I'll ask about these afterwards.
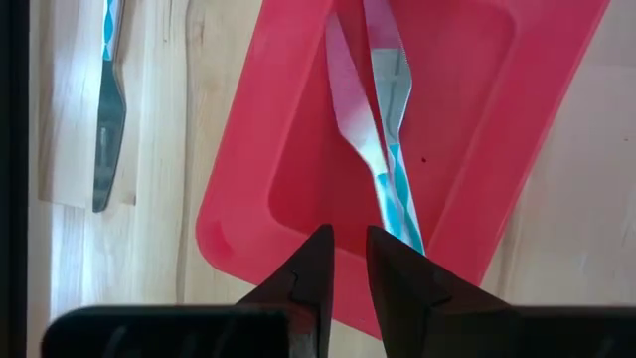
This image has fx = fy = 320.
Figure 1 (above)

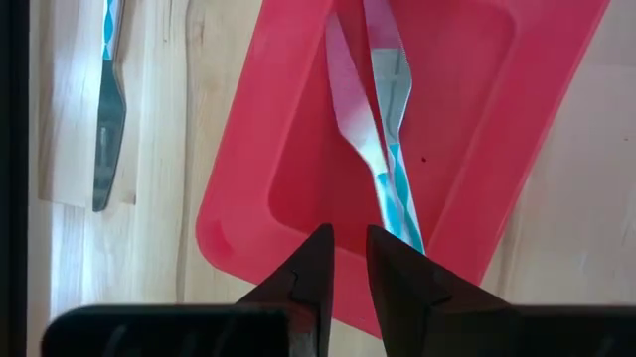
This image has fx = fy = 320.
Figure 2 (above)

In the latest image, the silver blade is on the left.
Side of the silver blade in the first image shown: left.
